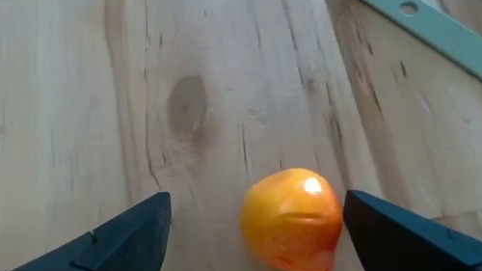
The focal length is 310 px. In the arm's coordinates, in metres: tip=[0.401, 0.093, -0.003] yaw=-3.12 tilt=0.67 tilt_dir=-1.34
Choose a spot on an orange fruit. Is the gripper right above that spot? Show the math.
Orange fruit: at (293, 222)
Going straight down, the gripper lands at: (265, 201)
Offset right in the image: about 0.009 m
Offset up in the image: about -0.009 m
Image right, in the arm's axes = (cos(yaw), sin(yaw)) = (cos(-3.12), sin(-3.12)) = (-1.000, -0.022)
Image up, in the arm's axes = (-sin(yaw), cos(yaw)) = (0.022, -1.000)
Move = offset right * image right + offset up * image up = 0.009 * (-1.000, -0.022) + (-0.009) * (0.022, -1.000) = (-0.009, 0.009) m
Goal = tip + move = (0.401, 0.093) + (-0.009, 0.009) = (0.392, 0.102) m
Length of the move = sqrt((-0.009)^2 + 0.009^2) = 0.013 m
Lined up (within 0.02 m)? 0.013 < 0.02, so yes
